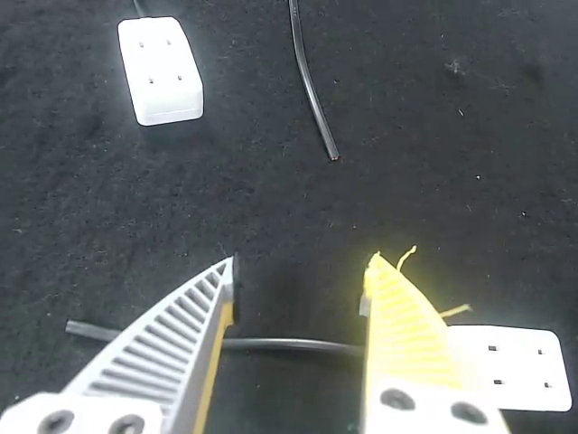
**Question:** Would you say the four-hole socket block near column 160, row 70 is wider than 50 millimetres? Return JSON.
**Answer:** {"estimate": false}

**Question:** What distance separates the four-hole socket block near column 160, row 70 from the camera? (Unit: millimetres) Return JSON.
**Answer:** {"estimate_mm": 177}

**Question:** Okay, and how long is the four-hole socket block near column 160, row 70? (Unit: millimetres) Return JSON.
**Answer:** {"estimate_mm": 48}

